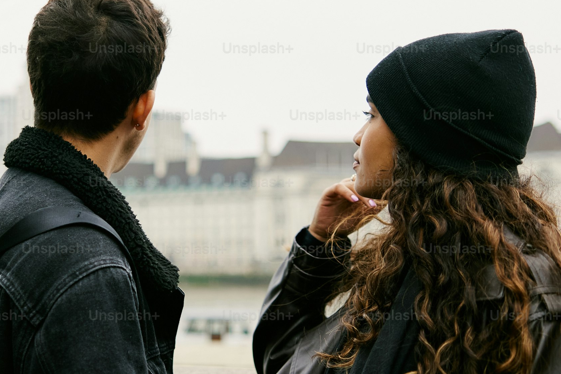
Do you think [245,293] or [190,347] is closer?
[190,347]

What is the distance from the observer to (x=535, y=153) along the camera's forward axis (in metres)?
75.3

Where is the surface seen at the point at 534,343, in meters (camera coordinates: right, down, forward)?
(0.35, 0.22, 1.33)

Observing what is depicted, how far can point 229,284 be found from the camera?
64.0m

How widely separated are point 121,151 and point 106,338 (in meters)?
0.36

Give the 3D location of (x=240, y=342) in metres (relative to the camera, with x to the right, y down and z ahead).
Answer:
(-1.17, 4.53, 27.35)

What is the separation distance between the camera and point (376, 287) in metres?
1.51

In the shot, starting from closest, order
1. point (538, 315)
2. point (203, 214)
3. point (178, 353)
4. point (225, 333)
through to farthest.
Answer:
point (538, 315), point (178, 353), point (225, 333), point (203, 214)

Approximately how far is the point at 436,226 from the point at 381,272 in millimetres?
117

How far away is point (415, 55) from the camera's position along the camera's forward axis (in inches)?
60.2

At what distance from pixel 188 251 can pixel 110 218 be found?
73.2 metres

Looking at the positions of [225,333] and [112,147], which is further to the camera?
[225,333]

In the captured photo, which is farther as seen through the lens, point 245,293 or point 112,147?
point 245,293

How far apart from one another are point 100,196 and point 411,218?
1.58ft

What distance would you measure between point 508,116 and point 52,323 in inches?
29.9

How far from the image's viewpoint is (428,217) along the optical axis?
4.86 ft

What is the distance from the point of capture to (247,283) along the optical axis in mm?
63496

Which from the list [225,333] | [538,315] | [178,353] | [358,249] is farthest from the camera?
[225,333]

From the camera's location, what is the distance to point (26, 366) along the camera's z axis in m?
1.30

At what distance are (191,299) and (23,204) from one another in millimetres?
57022

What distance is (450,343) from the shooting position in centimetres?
137

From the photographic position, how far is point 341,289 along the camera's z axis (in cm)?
175

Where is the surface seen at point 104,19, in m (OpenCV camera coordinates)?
(-0.27, -0.25, 1.42)
